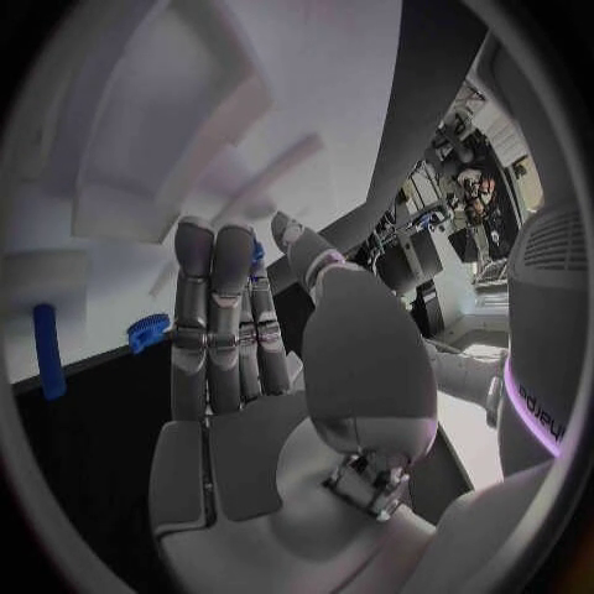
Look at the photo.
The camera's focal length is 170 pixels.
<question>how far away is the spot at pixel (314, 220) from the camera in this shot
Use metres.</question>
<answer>0.190</answer>
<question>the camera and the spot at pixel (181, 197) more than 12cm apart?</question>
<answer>no</answer>
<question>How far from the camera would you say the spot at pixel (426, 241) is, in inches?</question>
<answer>39.6</answer>
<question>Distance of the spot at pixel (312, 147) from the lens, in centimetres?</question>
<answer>8.5</answer>
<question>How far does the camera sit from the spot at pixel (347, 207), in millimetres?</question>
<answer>204</answer>
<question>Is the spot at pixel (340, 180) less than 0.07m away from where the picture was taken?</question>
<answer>no</answer>
